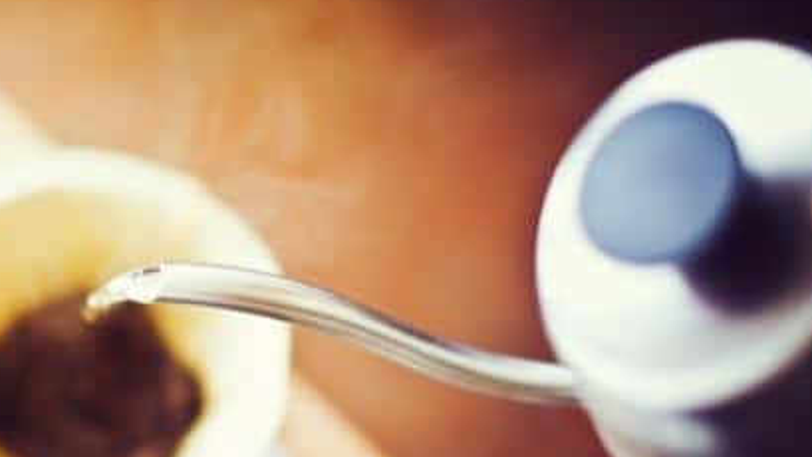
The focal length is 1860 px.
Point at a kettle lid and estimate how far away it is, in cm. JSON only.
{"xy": [691, 227], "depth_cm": 42.5}
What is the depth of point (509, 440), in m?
0.741
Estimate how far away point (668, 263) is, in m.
0.431
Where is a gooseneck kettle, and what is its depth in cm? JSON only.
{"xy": [668, 314], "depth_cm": 44.0}
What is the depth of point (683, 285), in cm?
43.8
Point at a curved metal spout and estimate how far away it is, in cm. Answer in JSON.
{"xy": [336, 322], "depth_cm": 49.4}
